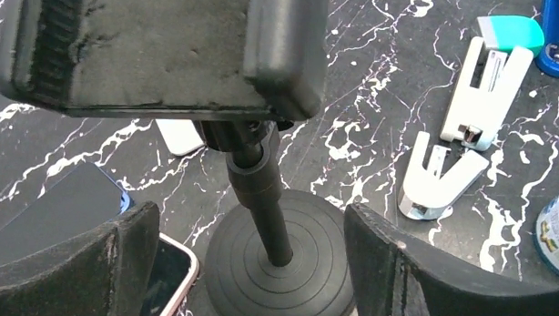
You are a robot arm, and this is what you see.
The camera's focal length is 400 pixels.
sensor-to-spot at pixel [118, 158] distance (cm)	35.2
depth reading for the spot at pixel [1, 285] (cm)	6.8
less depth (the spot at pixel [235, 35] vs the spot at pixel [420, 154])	spot at pixel [235, 35]
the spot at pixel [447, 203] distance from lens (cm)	27.0
